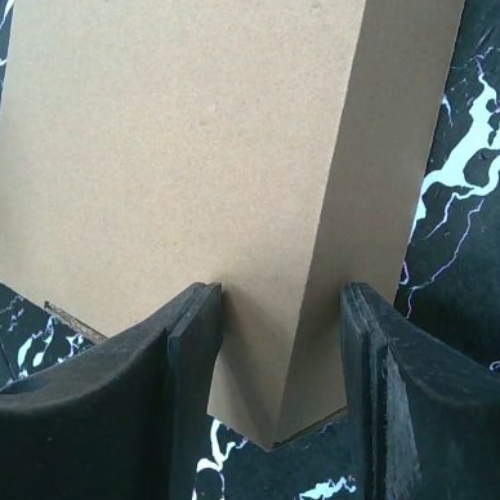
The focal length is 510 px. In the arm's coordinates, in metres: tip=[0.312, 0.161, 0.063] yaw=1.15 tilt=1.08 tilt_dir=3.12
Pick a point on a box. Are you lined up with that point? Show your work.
Box: at (223, 88)
Going straight down, the gripper lands at: (278, 292)
Gap right in the image ≈ -0.010 m
Gap up in the image ≈ 0.060 m
Image right, in the arm's axes = (cos(yaw), sin(yaw)) = (cos(1.15), sin(1.15)) = (0.408, 0.913)
Image up, in the arm's axes = (-sin(yaw), cos(yaw)) = (-0.913, 0.408)
Move = gap right * image right + gap up * image up = -0.010 * (0.408, 0.913) + 0.060 * (-0.913, 0.408) = (-0.059, 0.015) m
Target = tip + move = (0.312, 0.161) + (-0.059, 0.015) = (0.253, 0.176) m
Length of the move = sqrt((-0.059)^2 + 0.015^2) = 0.061 m
Lined up (within 0.02 m)? 0.061 >= 0.02, so no
